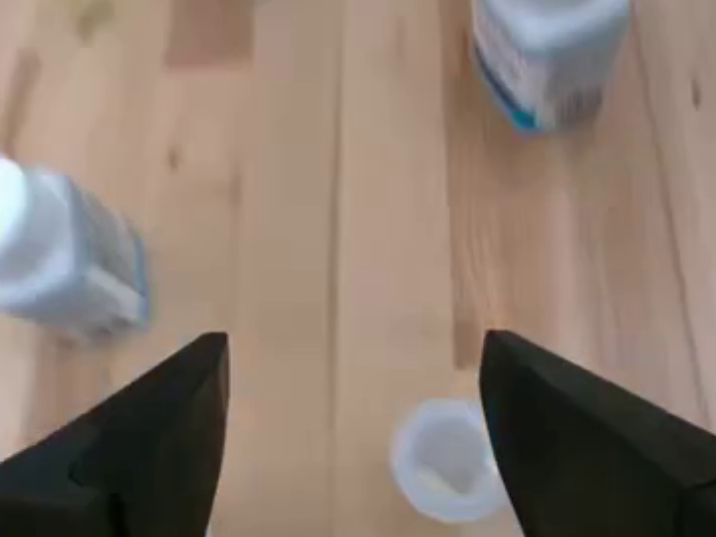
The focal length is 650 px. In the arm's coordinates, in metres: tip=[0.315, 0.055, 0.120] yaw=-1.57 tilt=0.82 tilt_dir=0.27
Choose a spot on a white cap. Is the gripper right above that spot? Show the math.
White cap: pixel (442, 454)
Spot straight below the gripper: (430, 453)
Gap right in the picture ≈ 0.004 m
Gap up in the picture ≈ 0.000 m
Picture right, in the arm's axes = (cos(yaw), sin(yaw)) = (cos(-1.57), sin(-1.57)) = (0.001, -1.000)
Picture up, in the arm's axes = (-sin(yaw), cos(yaw)) = (1.000, 0.001)
Move = gap right * picture right + gap up * picture up = 0.004 * (0.001, -1.000) + 0.000 * (1.000, 0.001) = (0.000, -0.004) m
New position = tip + move = (0.315, 0.055) + (0.000, -0.004) = (0.315, 0.051) m
Length of the move = sqrt(0.000^2 + (-0.004)^2) = 0.004 m
Lined up (within 0.02 m)? 0.004 < 0.02, so yes
